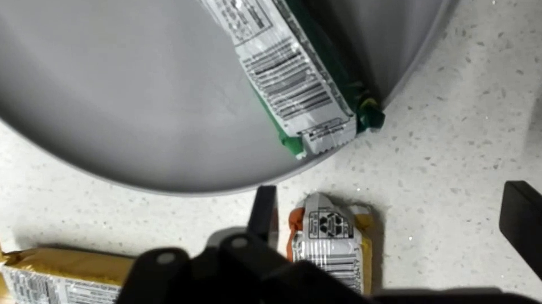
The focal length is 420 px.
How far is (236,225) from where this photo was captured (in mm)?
235

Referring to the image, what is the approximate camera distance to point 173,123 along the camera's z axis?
0.217 m

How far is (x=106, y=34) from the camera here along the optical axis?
0.686ft

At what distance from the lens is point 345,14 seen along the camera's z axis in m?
0.174

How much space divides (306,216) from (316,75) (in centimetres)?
7.6

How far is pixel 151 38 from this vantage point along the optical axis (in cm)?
20.4

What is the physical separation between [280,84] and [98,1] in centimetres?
10.0

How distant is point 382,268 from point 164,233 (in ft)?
0.418

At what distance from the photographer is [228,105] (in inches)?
8.07

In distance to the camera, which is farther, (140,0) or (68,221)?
(68,221)

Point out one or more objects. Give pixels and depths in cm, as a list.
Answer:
- gray plate (115, 100): 22.1 cm
- barcoded orange-wrapped bar (332, 243): 19.8 cm

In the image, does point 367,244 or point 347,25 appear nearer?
point 347,25

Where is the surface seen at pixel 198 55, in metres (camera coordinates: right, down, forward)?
(-0.033, -0.045, 0.200)

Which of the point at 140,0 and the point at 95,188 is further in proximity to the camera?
the point at 95,188

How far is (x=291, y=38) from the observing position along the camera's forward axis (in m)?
0.156

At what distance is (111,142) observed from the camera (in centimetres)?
22.8

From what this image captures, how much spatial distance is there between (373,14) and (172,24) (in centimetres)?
9.1

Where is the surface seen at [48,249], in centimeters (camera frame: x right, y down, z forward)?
(-13.8, 6.1, 27.4)
